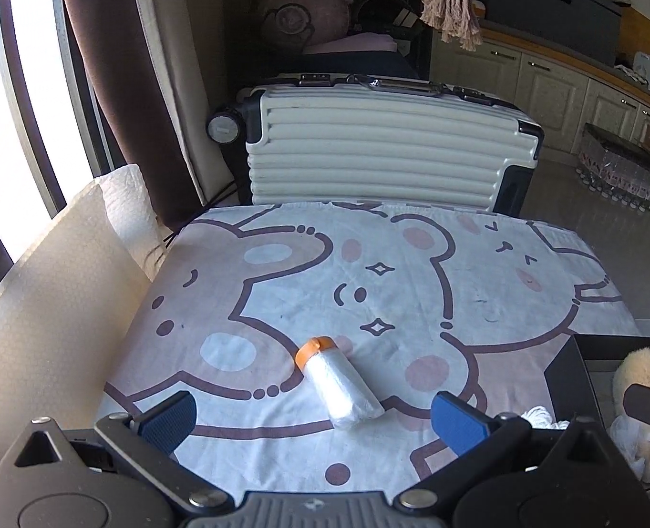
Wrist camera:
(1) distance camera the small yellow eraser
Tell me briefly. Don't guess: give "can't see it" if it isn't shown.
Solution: can't see it
(2) Compare the depth of the white ribbed suitcase at 385,150 and the surface at 114,334. Which is farther? Answer in a sentence. Don't guess: give "can't see it" if it isn't shown.
Solution: As for the white ribbed suitcase at 385,150 and the surface at 114,334, the farther away is the white ribbed suitcase at 385,150.
